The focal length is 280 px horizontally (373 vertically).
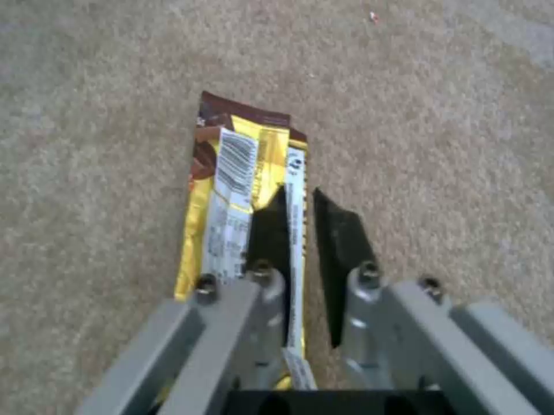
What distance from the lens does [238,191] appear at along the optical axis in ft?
0.530

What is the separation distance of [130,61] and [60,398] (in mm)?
169

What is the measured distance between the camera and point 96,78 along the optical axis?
0.646 feet

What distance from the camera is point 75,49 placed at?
0.674ft

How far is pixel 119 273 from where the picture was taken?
0.480ft

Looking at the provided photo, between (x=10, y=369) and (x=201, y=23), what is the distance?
21.0 cm

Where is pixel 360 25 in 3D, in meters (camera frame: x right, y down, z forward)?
(0.077, -0.130, 0.262)

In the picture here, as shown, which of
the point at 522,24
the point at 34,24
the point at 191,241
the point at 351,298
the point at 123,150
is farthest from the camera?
the point at 522,24

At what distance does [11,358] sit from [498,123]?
0.338 m

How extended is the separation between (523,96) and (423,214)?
160mm

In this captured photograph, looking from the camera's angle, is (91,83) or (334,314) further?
(91,83)

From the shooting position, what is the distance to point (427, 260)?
171 millimetres

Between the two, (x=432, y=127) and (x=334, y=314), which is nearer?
(x=334, y=314)

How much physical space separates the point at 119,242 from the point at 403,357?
144 mm

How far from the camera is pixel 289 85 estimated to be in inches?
8.60

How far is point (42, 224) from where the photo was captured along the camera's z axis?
15.1 cm

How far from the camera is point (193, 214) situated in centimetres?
15.3

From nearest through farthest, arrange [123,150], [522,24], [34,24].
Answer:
[123,150] → [34,24] → [522,24]

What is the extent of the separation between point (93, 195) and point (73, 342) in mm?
62

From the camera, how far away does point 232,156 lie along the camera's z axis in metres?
0.168

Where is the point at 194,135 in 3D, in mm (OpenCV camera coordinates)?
(-56, -37, 187)

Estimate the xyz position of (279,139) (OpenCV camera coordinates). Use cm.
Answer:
(0.1, -3.4, 18.2)

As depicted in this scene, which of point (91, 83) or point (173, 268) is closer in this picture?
point (173, 268)
